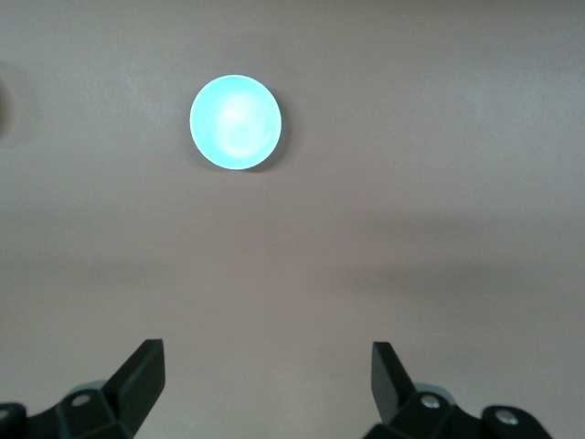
(1) Pixel (190, 80) is how far from the camera (cm)? No need to be exact. Number only.
Solution: 49
(2) the depth at the blue bowl (cm)? No need to be exact. Number only.
Solution: 50
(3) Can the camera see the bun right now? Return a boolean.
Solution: false
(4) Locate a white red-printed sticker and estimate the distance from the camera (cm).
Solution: no white red-printed sticker in this image
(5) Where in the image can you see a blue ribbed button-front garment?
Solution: not in this picture
